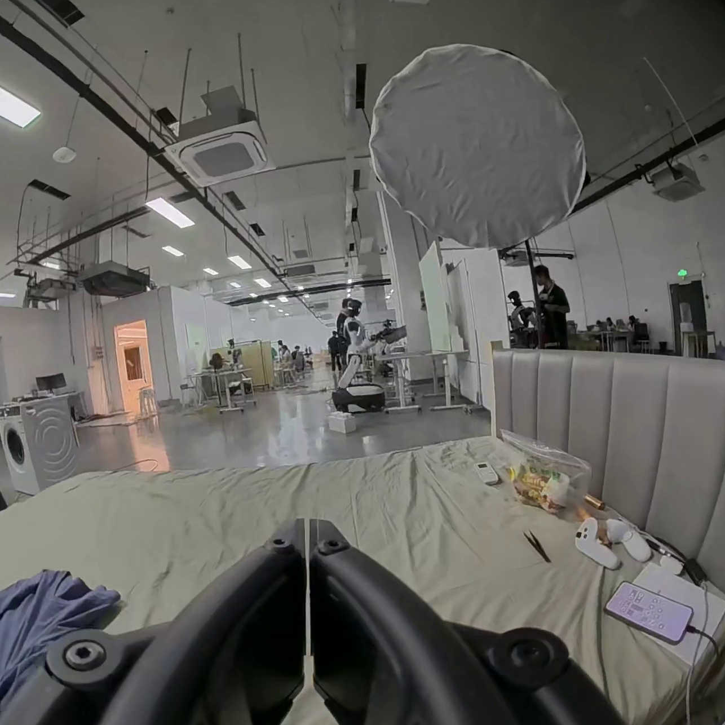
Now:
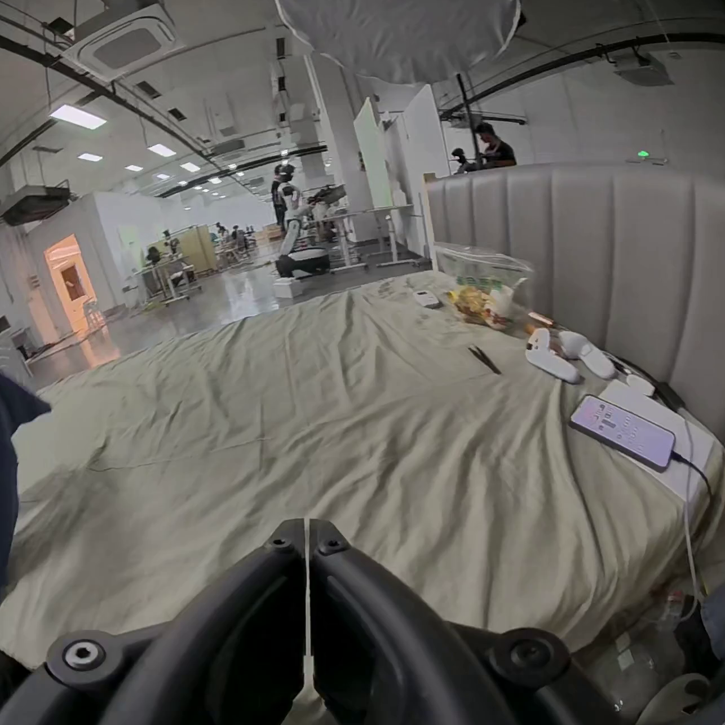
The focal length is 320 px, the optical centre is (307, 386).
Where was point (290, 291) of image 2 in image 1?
[344, 426]
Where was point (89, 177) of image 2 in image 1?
[169, 270]
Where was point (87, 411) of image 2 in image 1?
[145, 524]
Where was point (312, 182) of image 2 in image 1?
[374, 316]
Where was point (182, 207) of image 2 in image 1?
[248, 317]
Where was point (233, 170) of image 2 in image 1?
[300, 292]
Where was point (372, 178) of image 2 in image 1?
[432, 321]
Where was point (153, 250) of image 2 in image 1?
[216, 355]
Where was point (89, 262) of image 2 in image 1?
[153, 349]
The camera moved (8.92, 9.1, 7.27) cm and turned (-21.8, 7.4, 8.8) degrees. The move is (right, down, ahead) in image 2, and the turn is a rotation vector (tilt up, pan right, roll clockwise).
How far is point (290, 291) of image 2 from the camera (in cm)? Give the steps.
In image 1: (344, 426)
Lens distortion: small
Corrected for the turn = (344, 426) rotated by (21.8, -7.4, -8.8) degrees = (299, 300)
Shift in x = 299 - 290 = 9 px, too small to triangulate
Depth by eye ≈ 327.6 cm
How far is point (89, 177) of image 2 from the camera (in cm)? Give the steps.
In image 1: (169, 270)
Lens distortion: too large to triangulate
Depth by eye ≈ 514.9 cm
